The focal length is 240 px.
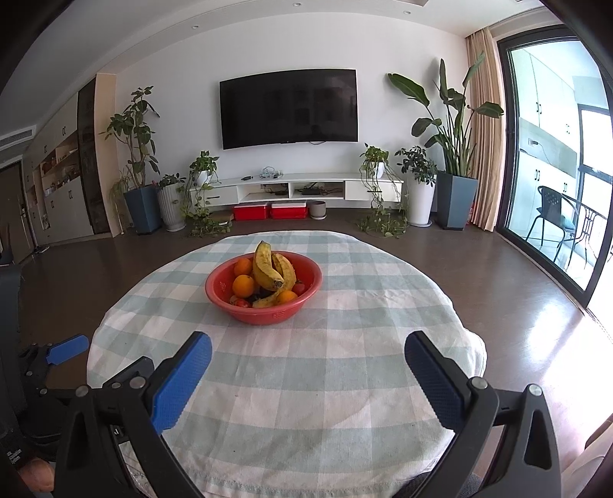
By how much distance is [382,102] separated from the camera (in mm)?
1768

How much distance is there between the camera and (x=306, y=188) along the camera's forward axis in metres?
2.199

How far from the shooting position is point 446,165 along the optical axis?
1.792 m

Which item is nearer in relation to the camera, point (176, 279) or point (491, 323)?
point (176, 279)

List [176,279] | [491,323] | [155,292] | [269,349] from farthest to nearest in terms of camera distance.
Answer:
[491,323]
[176,279]
[155,292]
[269,349]

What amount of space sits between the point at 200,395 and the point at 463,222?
8.075ft

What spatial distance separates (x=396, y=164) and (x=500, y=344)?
5.973 feet

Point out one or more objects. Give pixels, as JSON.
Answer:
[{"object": "dark polished floor", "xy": [517, 299]}]

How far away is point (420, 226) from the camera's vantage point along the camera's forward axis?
81.07 inches

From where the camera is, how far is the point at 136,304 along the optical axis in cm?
39.3

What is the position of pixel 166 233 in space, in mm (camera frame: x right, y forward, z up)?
(-1502, 2158, 340)

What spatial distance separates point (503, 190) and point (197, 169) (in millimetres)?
3176

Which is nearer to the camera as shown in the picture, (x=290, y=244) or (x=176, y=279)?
(x=176, y=279)

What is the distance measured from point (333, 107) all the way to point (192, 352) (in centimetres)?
231.1

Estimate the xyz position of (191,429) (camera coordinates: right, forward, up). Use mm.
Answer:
(-131, 194, -186)

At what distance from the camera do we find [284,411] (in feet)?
0.744

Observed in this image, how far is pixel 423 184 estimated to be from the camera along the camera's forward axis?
1818 mm

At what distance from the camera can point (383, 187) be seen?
1.891 metres
